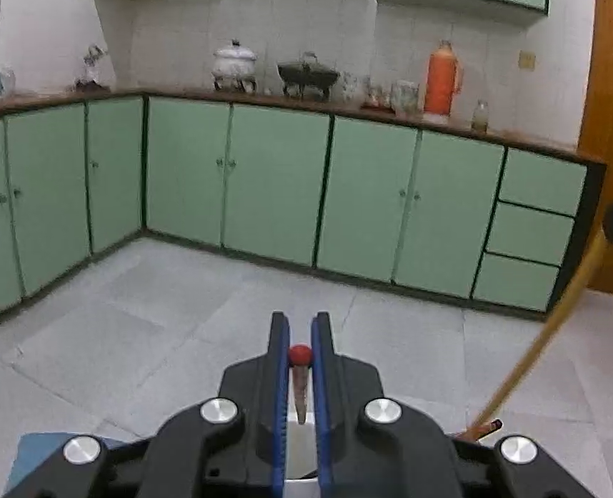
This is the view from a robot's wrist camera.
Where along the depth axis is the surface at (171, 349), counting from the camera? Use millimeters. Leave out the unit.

1441

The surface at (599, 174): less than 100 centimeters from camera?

No.

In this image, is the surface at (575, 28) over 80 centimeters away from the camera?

Yes.

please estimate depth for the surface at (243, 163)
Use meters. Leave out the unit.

1.975

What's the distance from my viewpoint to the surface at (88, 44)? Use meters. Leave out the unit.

2.104

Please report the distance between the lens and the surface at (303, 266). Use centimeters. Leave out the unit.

210.1

